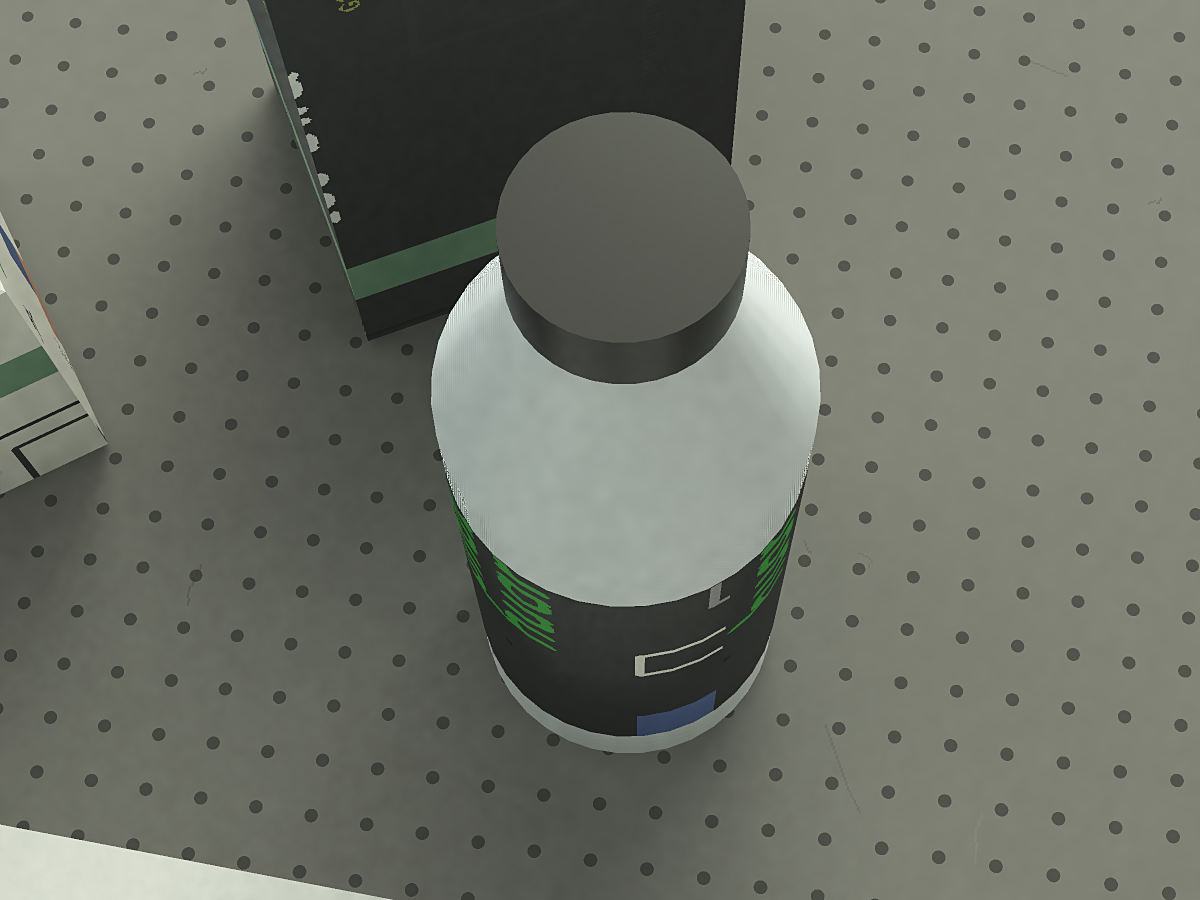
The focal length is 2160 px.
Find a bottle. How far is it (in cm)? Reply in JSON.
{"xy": [626, 434], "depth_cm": 27.3}
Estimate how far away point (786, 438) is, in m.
0.291
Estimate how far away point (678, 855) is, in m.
0.397
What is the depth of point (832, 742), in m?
0.404
